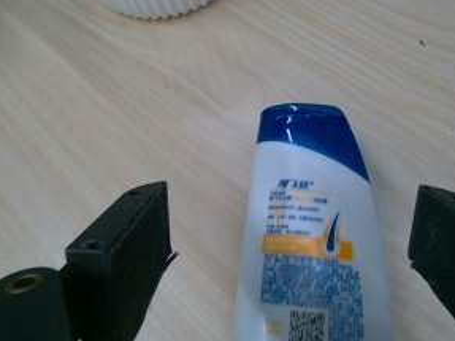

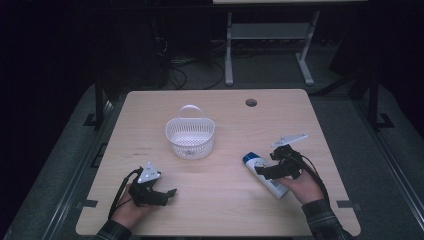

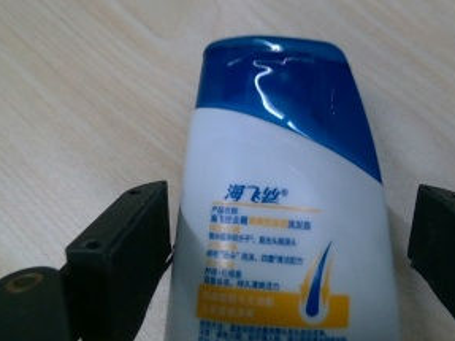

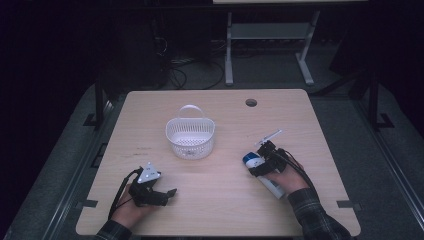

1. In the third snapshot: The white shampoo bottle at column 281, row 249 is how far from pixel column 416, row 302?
6.0 centimetres.
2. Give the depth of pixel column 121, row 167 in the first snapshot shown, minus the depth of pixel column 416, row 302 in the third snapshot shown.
9.9 centimetres.
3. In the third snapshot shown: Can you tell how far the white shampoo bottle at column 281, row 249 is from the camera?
7.7 centimetres.
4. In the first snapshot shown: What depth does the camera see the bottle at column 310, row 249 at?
12.8 centimetres.
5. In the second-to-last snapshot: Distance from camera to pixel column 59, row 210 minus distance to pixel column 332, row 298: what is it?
4.9 centimetres.
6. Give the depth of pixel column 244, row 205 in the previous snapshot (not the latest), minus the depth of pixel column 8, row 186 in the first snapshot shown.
-13.2 centimetres.
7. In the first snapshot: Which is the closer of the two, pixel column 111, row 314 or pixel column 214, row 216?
Pixel column 111, row 314.
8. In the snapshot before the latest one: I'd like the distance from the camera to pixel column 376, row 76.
11.9 centimetres.
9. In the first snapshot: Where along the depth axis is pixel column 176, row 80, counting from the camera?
22.3 centimetres.
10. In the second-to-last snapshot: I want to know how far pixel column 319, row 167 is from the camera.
8.1 centimetres.
